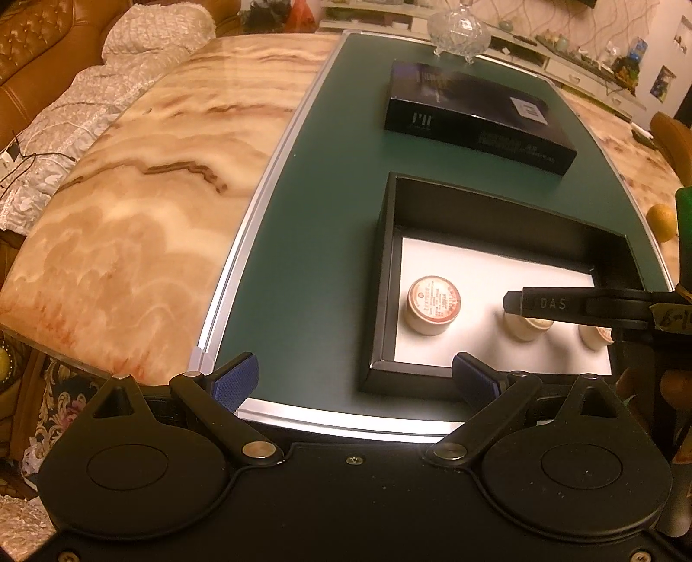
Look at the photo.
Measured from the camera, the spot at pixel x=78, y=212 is 0.289 m away.
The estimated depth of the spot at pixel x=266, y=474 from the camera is 0.053 m.
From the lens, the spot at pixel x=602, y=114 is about 0.640 m away.
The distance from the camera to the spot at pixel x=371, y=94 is 0.431 m.
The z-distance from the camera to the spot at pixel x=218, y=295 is 0.236 m.
